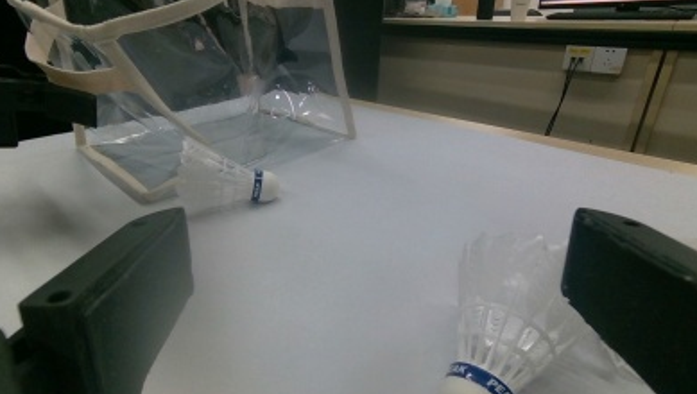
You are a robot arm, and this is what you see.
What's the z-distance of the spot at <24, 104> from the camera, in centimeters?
The spot at <24, 104> sits about 25.5 centimeters away.
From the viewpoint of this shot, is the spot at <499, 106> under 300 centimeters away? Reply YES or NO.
YES
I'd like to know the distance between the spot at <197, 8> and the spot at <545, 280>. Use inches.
I get 10.6 inches.
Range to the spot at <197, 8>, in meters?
I'd estimate 0.267 meters.
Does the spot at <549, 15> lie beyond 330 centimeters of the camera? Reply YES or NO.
NO
